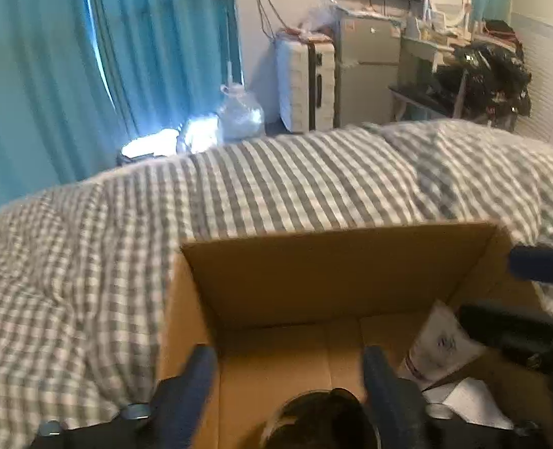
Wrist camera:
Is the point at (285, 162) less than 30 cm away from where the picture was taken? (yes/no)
No.
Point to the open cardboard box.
(330, 275)
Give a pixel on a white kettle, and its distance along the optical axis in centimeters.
Not in this picture.
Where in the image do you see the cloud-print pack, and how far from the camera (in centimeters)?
Not in the image.
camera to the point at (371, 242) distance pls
Around 18.7 cm.
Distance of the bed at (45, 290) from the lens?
Around 27.9 cm.
